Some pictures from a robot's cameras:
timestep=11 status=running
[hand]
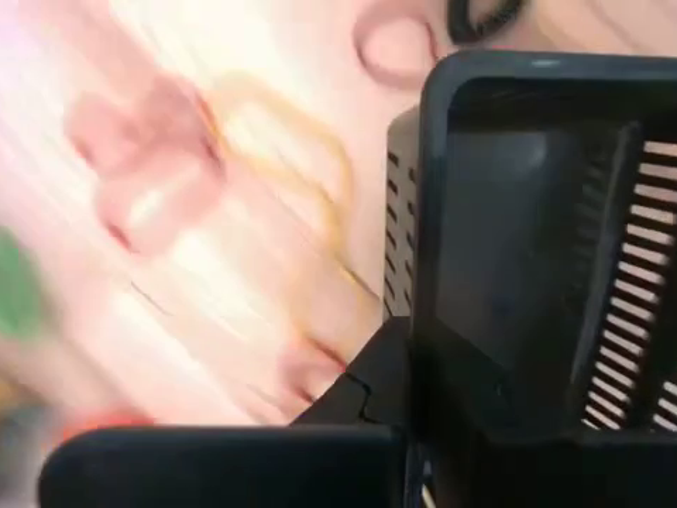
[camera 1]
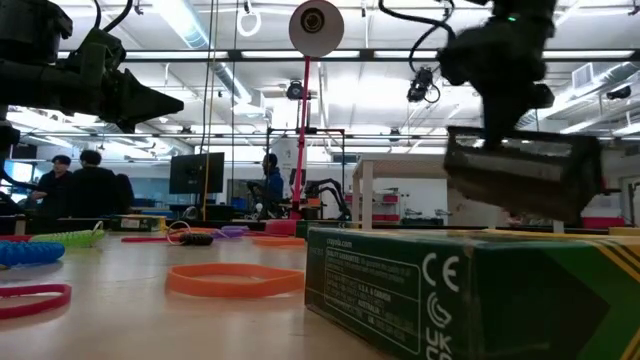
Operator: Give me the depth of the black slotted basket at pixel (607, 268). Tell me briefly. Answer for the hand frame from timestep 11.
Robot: The camera is 16.2cm from the black slotted basket at pixel (607, 268).
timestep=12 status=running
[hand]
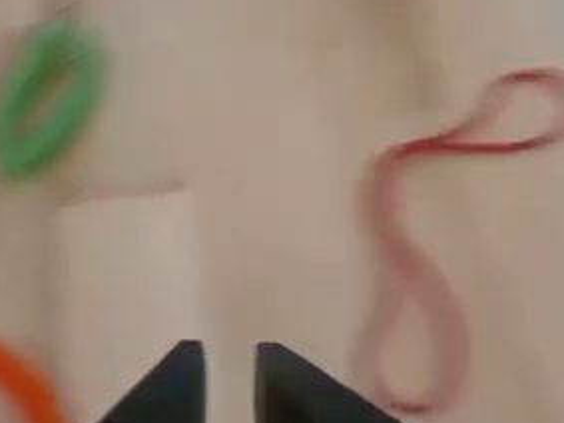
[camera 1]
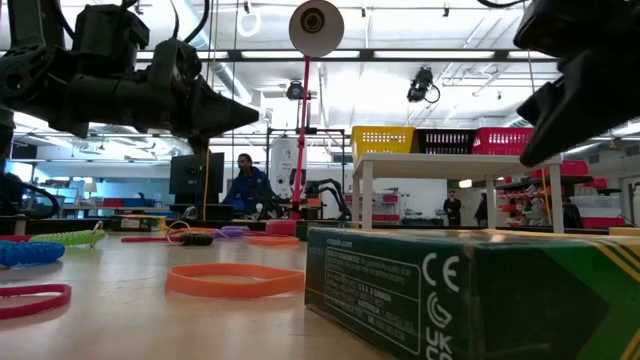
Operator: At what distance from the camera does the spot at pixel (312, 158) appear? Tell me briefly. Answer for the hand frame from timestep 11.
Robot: Somewhere near 22.3cm.
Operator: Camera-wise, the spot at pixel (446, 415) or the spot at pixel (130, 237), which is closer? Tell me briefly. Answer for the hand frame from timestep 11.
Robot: Closer: the spot at pixel (446, 415)
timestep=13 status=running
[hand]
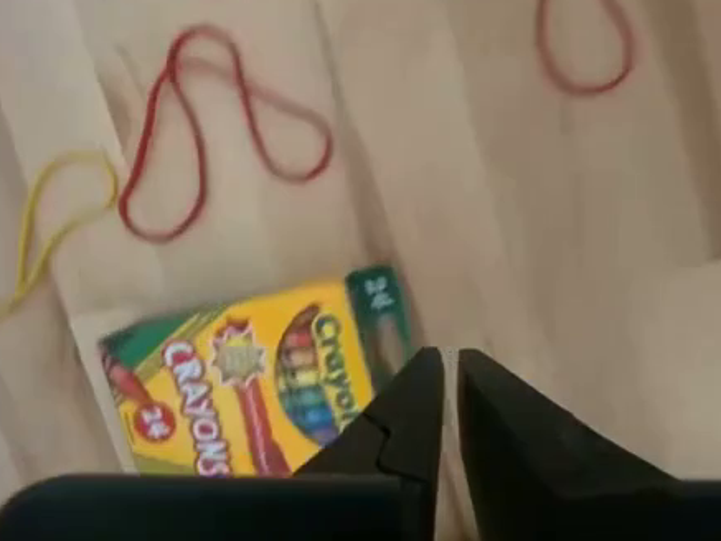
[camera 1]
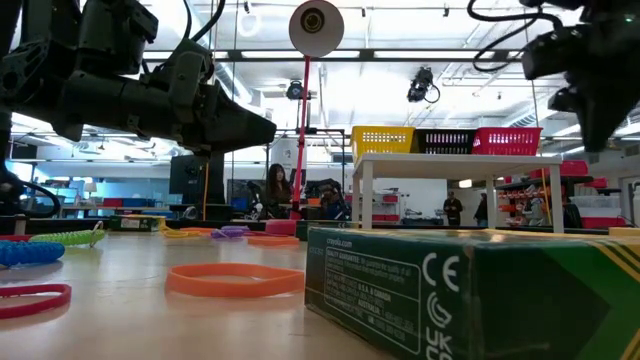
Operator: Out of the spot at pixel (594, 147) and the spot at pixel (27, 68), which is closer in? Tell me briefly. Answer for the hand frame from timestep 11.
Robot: I'd say the spot at pixel (594, 147).
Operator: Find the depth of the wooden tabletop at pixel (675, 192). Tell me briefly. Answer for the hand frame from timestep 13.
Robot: Maybe 20.2cm.
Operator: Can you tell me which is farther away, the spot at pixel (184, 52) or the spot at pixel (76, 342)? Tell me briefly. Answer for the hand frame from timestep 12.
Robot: The spot at pixel (184, 52) is the more distant one.
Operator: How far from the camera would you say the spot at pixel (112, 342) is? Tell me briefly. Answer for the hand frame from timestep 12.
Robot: Estimated at 18.5cm.
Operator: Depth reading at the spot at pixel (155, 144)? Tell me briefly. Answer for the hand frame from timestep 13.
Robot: I'd estimate 22.3cm.
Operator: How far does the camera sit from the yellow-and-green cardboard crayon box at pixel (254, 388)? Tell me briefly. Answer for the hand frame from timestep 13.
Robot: Roughly 20.2cm from the viewpoint.
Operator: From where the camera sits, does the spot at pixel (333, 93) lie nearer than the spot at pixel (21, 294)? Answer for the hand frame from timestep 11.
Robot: Yes.
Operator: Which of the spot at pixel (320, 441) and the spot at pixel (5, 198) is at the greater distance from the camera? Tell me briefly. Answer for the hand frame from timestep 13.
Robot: The farther one is the spot at pixel (5, 198).
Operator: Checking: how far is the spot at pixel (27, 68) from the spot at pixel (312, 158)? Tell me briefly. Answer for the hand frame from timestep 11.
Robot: Roughly 15.4cm in a straight line.
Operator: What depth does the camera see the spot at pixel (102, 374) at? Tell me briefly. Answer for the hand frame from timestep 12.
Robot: Roughly 18.1cm.
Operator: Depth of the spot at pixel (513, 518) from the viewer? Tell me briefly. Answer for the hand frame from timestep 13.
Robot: Approximately 6.5cm.
